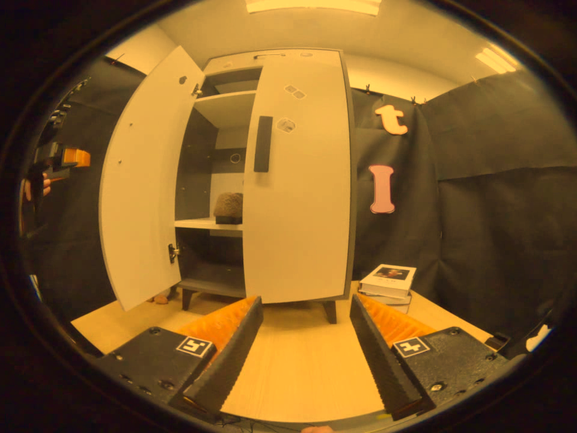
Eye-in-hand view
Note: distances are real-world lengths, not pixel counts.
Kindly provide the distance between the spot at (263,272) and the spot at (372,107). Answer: approximately 124.4 centimeters
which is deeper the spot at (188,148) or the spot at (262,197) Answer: the spot at (188,148)
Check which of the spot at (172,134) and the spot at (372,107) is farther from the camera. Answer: the spot at (372,107)
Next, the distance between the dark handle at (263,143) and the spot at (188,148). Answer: approximately 31.0 centimeters
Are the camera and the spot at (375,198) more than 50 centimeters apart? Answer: yes
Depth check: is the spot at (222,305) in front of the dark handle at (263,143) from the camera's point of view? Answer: no
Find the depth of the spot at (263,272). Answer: approximately 44.1 centimeters
